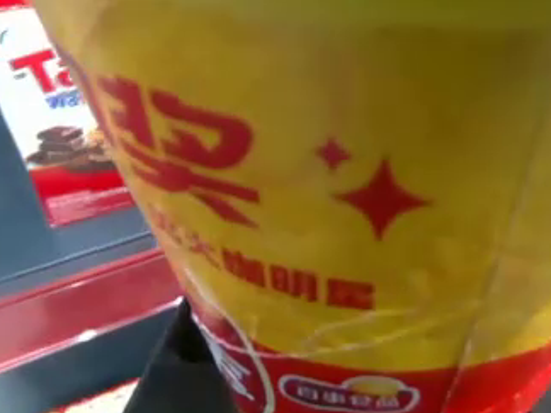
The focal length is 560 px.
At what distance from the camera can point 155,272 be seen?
32.0 cm

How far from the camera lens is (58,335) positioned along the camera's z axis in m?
0.307

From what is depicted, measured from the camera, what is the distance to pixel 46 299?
293 mm

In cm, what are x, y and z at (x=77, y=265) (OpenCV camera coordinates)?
(-10.2, 3.1, 30.0)

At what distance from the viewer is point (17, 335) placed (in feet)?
0.967

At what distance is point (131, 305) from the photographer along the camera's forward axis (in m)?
0.321

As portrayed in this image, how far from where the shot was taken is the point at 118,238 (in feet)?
1.022

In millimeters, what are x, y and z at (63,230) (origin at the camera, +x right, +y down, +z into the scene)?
(-112, 13, 308)

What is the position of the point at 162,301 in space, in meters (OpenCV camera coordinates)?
(-0.065, 0.056, 0.331)

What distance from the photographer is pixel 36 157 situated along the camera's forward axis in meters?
0.270

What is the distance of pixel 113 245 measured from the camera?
309 millimetres

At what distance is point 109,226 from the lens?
314 millimetres
